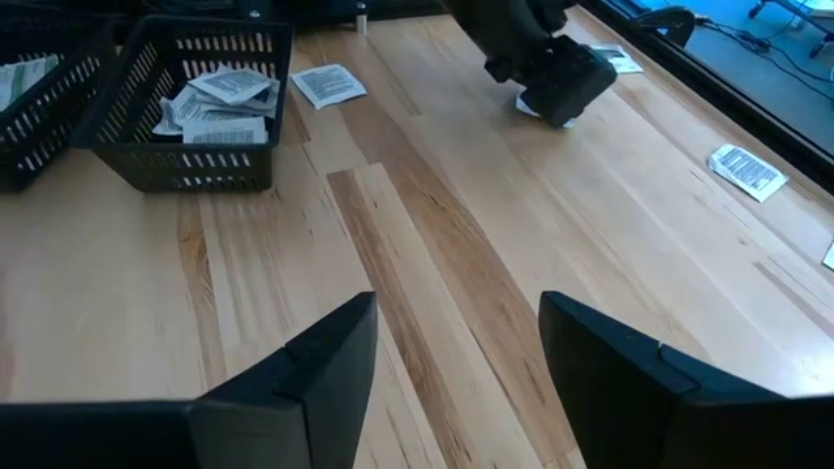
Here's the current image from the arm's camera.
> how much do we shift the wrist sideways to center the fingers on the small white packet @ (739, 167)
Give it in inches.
right 10.6 in
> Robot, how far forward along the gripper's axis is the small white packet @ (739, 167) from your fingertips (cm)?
27.6 cm
